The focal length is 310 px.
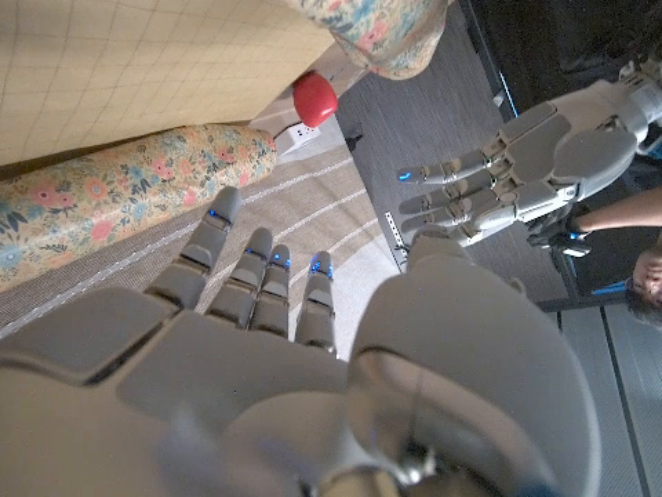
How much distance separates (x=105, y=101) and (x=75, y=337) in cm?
27.3

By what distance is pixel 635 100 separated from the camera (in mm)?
275

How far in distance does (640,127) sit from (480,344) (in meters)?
0.335

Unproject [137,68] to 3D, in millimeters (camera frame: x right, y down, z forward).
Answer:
(-155, -132, 237)

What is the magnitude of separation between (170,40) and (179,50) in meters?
0.019

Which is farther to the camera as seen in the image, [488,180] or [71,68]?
[488,180]

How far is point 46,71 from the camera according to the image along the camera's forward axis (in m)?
0.186

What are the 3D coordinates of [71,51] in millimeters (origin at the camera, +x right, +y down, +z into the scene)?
(-164, -115, 185)

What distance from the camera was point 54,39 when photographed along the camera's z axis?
17.2cm

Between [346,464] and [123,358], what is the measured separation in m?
0.047

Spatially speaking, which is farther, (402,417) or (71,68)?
(71,68)

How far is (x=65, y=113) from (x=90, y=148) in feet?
0.253

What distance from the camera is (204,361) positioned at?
0.203 ft

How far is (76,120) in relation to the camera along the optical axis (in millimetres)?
246

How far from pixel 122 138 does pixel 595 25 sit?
1.289 m

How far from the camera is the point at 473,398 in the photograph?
0.045m

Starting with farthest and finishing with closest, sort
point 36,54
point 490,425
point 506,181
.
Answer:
point 506,181 > point 36,54 > point 490,425

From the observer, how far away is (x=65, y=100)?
0.718 feet

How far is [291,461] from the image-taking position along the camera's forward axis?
0.172 feet

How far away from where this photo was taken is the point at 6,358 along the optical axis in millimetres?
50

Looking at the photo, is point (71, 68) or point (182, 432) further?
point (71, 68)

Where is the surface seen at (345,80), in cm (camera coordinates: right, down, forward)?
(2.9, -33.9, 68.9)

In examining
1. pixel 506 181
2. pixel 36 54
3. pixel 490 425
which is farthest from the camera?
pixel 506 181
